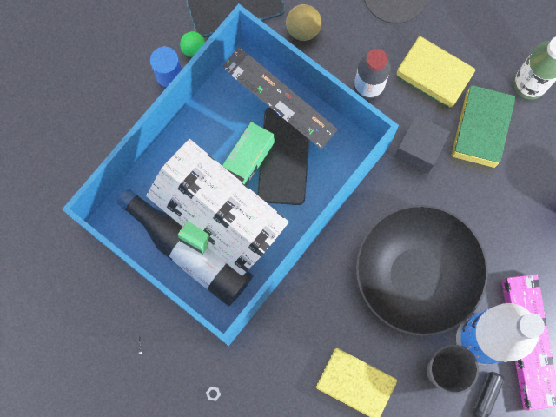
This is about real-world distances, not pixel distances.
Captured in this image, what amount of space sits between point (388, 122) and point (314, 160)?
0.158 m

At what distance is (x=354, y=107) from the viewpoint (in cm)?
146.0

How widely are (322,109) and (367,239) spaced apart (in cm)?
23.1

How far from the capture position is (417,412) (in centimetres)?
145.7

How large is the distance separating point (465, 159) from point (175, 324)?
51.7 cm

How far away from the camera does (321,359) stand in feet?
4.827

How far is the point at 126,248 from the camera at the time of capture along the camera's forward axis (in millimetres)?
1500

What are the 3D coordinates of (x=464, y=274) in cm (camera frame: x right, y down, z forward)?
(28.2, 9.9, 147.5)

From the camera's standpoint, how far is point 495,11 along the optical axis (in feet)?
5.172

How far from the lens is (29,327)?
58.28 inches

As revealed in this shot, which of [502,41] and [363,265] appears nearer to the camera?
[363,265]

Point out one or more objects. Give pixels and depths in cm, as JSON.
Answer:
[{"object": "ball", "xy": [303, 23], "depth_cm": 151.5}, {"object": "block", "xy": [422, 144], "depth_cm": 147.4}]

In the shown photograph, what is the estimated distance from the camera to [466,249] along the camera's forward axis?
1.470m

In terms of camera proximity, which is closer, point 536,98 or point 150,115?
point 150,115

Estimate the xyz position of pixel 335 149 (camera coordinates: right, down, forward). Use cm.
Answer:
(9.1, -9.2, 153.0)

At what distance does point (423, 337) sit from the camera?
1478 millimetres

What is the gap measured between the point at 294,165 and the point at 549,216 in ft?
1.322
